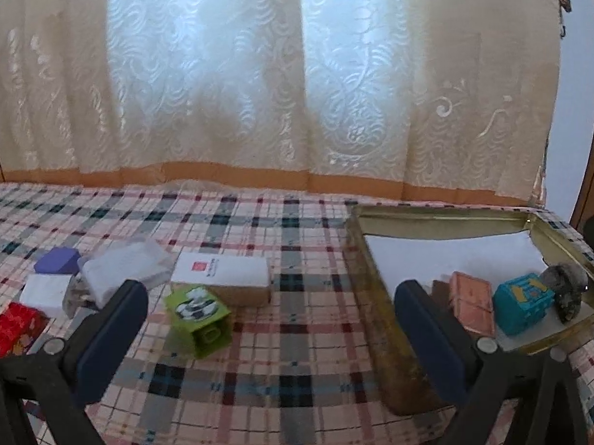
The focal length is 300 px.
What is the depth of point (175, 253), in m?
0.29
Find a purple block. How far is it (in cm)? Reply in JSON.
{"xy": [61, 259], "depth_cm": 22.4}
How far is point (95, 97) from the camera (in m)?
0.36
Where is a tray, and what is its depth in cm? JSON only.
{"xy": [406, 392], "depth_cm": 12.8}
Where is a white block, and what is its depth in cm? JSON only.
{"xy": [45, 291], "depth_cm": 18.3}
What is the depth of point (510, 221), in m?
0.30
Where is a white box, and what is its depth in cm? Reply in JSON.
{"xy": [239, 281], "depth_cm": 22.0}
